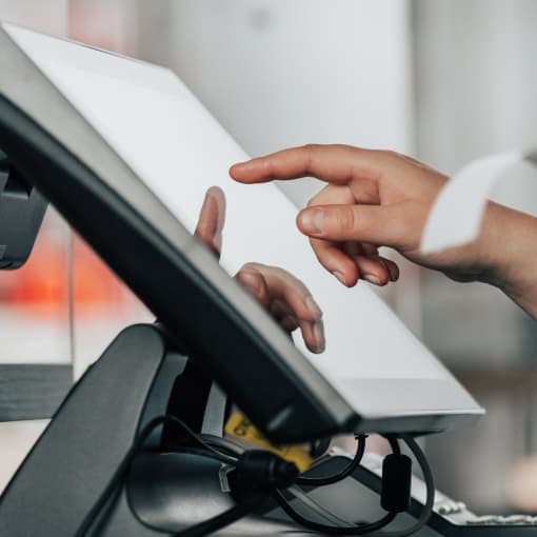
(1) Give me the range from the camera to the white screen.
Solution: approx. 915 millimeters
